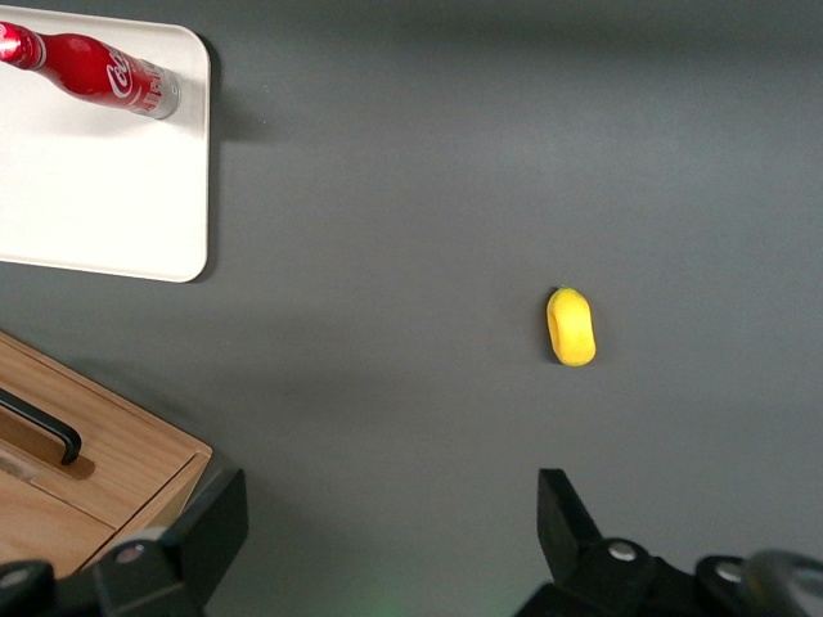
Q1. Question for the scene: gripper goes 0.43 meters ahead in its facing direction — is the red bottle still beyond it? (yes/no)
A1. no

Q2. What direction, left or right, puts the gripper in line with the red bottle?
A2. left

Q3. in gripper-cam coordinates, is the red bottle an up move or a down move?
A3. up

